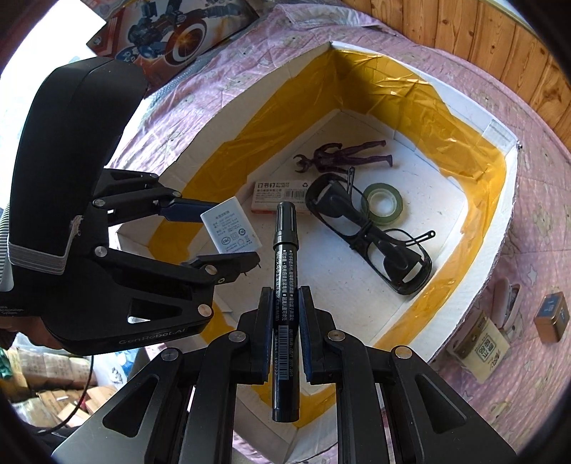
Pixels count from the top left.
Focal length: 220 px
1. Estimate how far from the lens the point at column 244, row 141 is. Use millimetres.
213
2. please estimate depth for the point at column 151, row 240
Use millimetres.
198
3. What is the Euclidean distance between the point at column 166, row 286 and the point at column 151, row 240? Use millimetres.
125
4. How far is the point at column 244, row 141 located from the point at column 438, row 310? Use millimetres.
226
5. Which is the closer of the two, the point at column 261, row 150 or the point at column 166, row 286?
point at column 166, row 286
